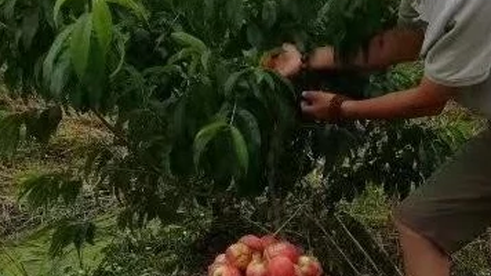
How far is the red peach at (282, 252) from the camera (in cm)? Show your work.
Opposite edges: (263, 248), (301, 253)
Actual size ~ 10.1 cm
Size in pixels = sqrt((301 - 263)**2 + (253 - 248)**2) = 38 px
Focal length ~ 960 px
Distance = focal length * actual size / size in pixels = 960 * 10.1 / 38 = 255.2 cm
